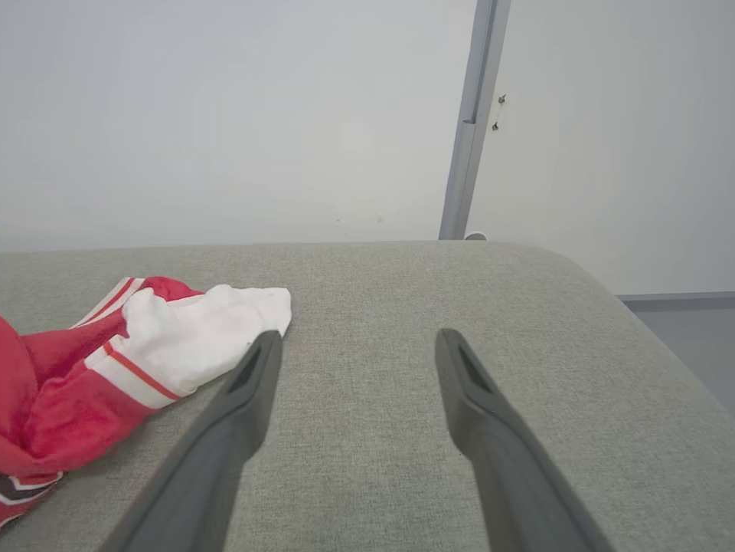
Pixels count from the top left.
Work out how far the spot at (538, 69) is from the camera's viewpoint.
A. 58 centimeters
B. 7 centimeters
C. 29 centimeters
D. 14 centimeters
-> A.
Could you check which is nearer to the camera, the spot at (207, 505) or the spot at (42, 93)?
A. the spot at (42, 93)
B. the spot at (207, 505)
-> B.
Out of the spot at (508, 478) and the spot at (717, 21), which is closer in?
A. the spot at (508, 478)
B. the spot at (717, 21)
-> A.
